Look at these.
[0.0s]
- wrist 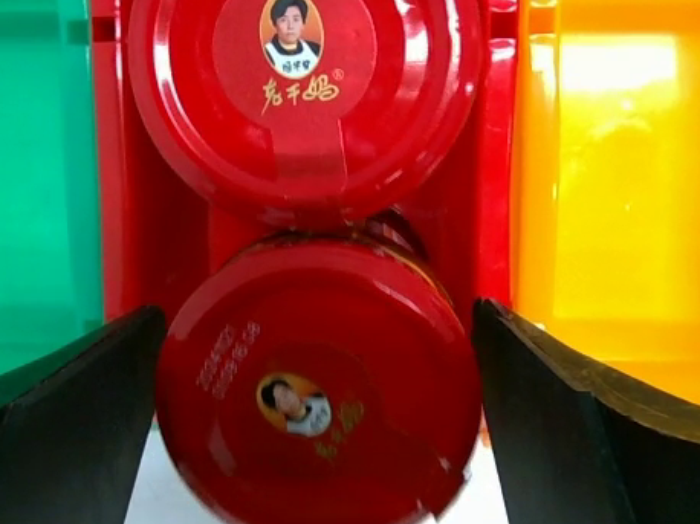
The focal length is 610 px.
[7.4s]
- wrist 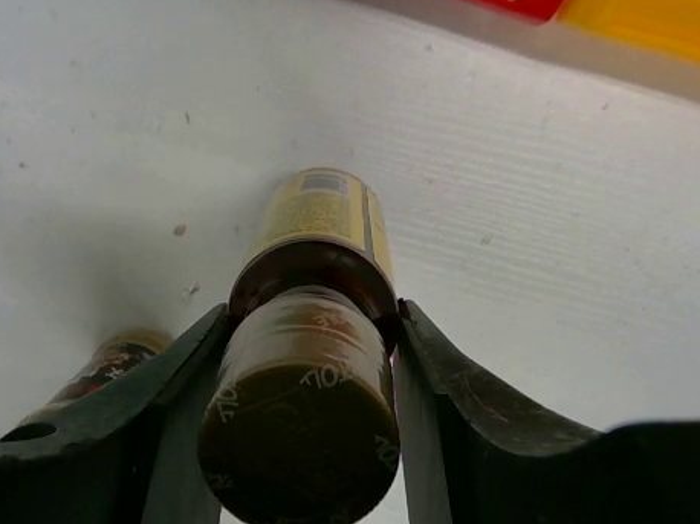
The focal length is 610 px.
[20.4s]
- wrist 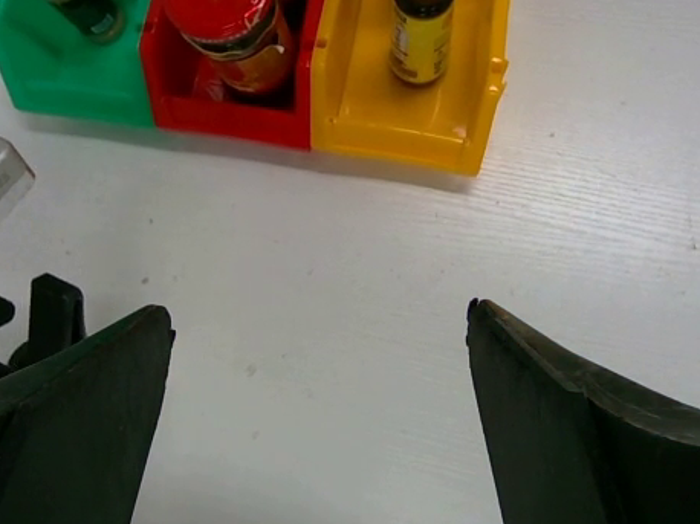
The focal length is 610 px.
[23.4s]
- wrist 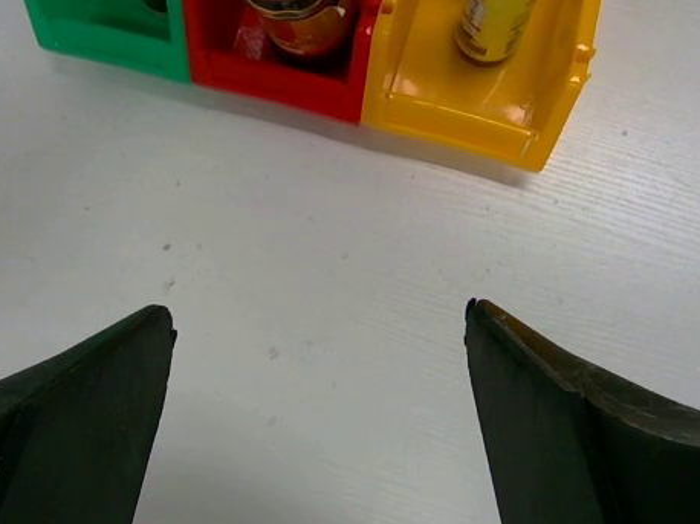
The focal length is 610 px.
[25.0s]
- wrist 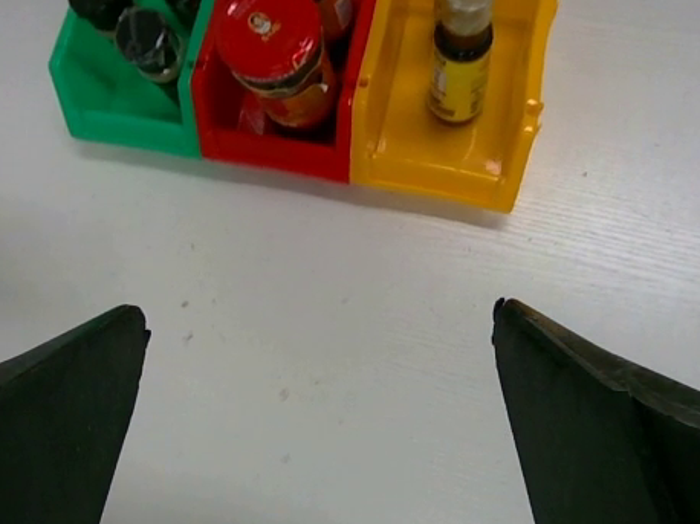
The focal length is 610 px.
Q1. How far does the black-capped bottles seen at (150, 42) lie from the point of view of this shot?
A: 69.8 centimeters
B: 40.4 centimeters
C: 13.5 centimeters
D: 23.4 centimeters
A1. B: 40.4 centimeters

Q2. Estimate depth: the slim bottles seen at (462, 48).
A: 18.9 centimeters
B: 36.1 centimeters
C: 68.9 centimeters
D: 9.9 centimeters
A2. B: 36.1 centimeters

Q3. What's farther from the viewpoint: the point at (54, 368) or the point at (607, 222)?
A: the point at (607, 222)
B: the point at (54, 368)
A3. A: the point at (607, 222)

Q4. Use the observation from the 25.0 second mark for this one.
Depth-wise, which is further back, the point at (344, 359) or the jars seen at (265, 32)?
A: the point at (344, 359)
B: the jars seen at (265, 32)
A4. A: the point at (344, 359)

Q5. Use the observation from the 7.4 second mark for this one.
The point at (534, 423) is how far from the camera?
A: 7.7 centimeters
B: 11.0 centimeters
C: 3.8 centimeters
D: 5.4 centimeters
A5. A: 7.7 centimeters

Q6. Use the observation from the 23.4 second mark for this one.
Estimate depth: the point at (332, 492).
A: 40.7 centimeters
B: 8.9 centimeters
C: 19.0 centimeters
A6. A: 40.7 centimeters

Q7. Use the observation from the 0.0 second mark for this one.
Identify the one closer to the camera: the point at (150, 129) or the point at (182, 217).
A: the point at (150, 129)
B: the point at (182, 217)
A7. A: the point at (150, 129)

